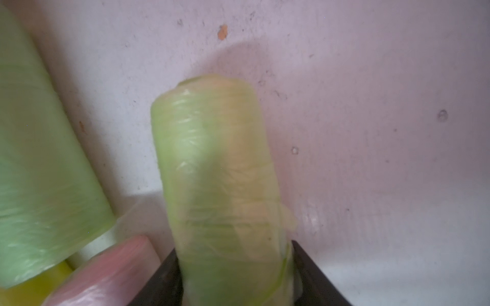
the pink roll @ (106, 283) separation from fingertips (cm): 6.6
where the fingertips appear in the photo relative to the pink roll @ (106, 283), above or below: above
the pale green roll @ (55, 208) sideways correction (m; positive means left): 0.093
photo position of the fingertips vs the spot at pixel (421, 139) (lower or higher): lower
